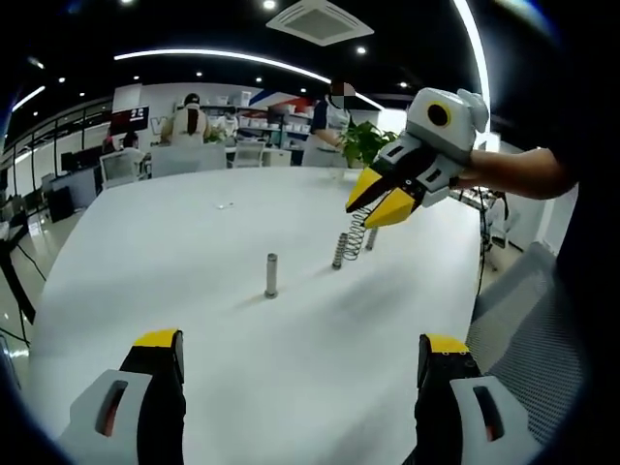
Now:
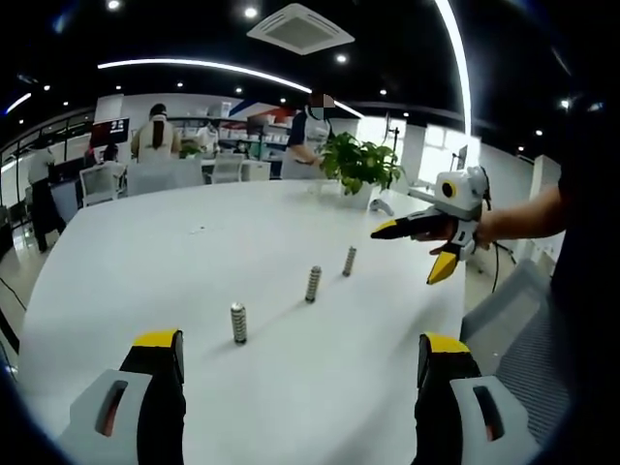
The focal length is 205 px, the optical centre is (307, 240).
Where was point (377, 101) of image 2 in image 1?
[397, 93]
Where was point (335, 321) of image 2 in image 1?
[360, 284]
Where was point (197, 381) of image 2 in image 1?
[227, 331]
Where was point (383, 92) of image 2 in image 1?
[403, 85]
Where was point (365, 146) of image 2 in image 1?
[387, 136]
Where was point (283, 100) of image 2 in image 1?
[303, 90]
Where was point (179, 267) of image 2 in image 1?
[210, 235]
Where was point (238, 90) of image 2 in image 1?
[258, 80]
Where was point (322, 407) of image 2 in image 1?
[348, 358]
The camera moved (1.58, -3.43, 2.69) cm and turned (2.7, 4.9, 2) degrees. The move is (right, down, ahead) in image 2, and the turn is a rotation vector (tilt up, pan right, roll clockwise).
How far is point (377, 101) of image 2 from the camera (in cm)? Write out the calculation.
Same point in image 1: (397, 93)
Lens distortion: too large to triangulate
Depth by eye ≈ 408.7 cm
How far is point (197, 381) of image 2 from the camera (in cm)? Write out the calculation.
Same point in image 1: (227, 331)
Lens distortion: too large to triangulate
Depth by eye ≈ 14.6 cm
